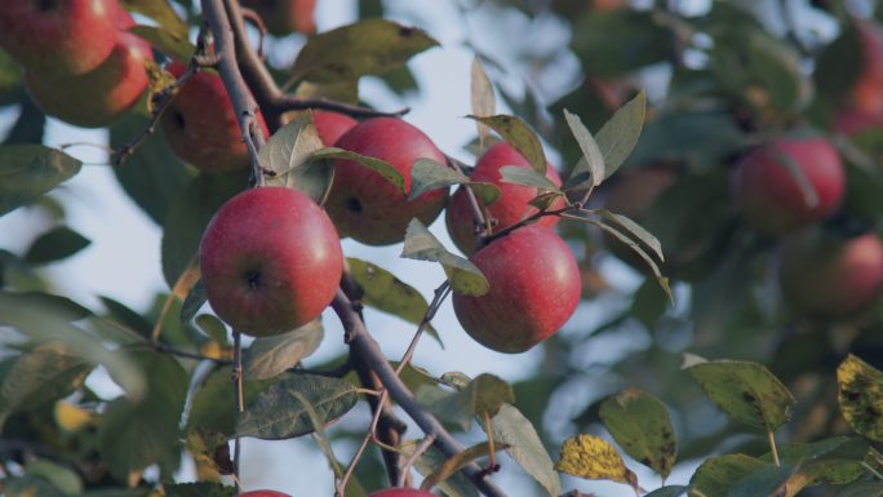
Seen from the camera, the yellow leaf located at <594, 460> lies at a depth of ninety centimetres.
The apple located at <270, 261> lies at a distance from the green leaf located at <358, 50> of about twenty-six centimetres.
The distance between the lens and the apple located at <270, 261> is eighty-four centimetres.
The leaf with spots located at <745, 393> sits ninety centimetres from the camera.
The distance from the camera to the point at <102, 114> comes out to one hundred five centimetres.
